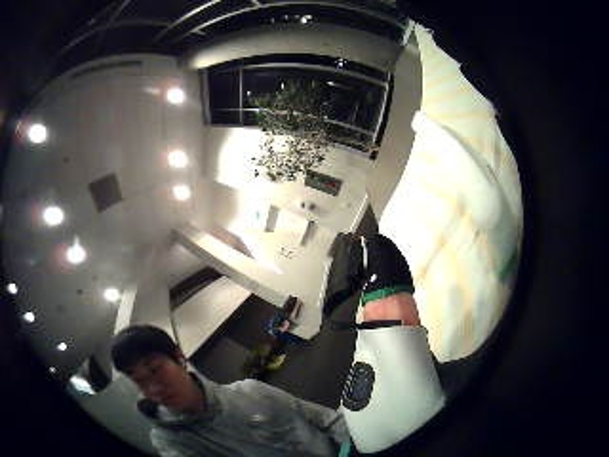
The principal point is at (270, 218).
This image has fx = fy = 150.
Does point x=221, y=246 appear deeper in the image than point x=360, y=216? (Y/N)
Y
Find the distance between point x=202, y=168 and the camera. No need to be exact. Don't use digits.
twelve feet
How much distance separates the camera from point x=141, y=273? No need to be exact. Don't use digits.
ten feet
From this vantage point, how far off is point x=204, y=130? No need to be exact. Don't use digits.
eleven feet
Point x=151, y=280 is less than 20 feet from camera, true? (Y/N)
Y
